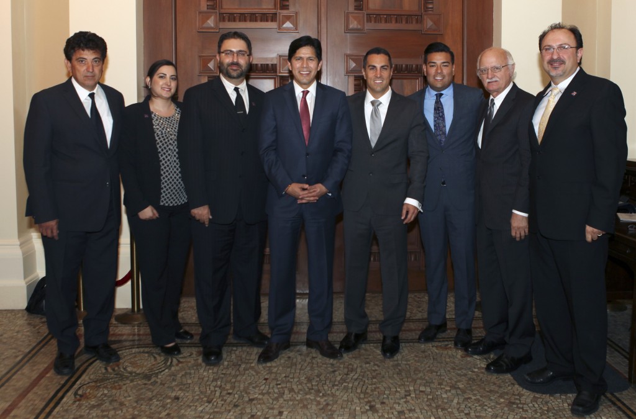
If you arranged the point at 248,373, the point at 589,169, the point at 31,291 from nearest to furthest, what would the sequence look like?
the point at 589,169 → the point at 248,373 → the point at 31,291

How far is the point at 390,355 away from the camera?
3.55 meters

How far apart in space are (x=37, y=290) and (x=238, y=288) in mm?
1728

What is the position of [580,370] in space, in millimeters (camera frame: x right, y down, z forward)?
(1271, 782, 2939)

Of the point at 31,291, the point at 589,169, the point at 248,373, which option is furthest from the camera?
the point at 31,291

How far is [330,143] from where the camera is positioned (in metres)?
3.50

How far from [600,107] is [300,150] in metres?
1.55

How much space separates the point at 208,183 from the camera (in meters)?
3.48

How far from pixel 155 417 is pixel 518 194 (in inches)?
83.3

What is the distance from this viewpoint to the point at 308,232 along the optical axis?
3.54 meters

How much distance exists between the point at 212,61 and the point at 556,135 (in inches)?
115

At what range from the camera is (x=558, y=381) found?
3154 millimetres

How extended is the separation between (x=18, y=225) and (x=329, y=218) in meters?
2.54

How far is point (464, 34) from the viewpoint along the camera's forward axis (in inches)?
193

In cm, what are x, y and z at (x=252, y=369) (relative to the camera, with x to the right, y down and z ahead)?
(-37, 89, 339)

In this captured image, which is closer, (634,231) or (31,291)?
(634,231)

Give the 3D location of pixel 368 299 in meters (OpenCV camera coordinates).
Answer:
(0.41, 0.73, 4.93)

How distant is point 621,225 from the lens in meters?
3.27

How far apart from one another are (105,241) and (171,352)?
76 cm

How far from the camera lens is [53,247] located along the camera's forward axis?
3389mm

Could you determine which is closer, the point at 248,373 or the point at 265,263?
the point at 248,373

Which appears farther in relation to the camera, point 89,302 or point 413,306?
point 413,306

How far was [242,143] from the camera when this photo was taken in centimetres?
347
